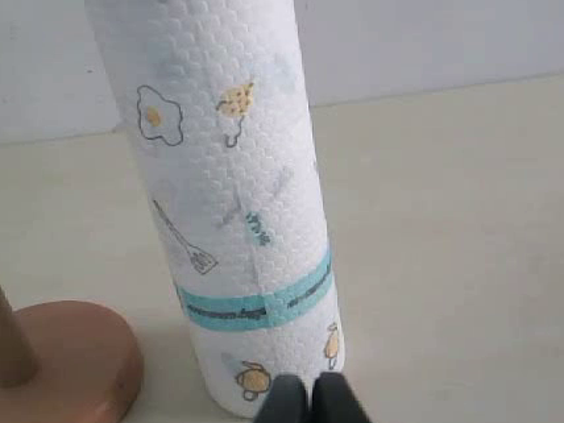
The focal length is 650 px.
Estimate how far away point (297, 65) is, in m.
0.271
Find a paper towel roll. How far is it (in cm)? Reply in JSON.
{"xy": [198, 37], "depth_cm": 23.6}
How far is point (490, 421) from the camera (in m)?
0.325
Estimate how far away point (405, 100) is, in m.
0.672
